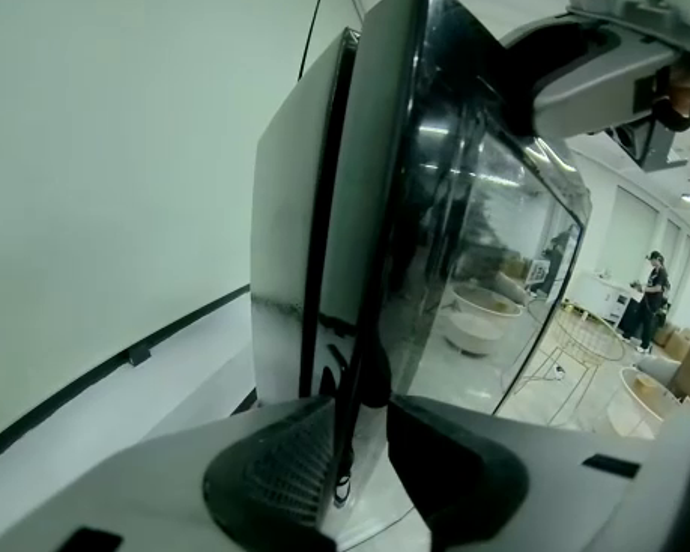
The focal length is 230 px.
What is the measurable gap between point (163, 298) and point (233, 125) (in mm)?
674

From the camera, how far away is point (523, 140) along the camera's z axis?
9.7 cm

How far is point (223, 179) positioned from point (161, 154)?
10.78 inches

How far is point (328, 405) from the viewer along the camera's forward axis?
90mm

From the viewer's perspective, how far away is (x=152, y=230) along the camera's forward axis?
0.56m

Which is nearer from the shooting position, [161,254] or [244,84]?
[161,254]

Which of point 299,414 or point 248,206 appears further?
point 248,206

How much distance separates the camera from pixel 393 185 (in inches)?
2.92

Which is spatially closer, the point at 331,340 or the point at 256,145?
the point at 331,340

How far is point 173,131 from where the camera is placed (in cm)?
52.8

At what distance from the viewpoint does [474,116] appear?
0.265 ft

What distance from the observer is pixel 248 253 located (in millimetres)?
1051

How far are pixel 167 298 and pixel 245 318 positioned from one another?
1.254 ft

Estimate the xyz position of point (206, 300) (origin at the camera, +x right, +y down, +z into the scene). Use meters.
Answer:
(-0.561, 0.095, 0.848)

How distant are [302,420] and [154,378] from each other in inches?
33.05

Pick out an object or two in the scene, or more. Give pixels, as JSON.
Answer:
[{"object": "door", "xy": [451, 242]}]

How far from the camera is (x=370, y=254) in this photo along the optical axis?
83 millimetres

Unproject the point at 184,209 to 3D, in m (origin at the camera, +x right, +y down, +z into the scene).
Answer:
(-0.530, -0.220, 0.656)
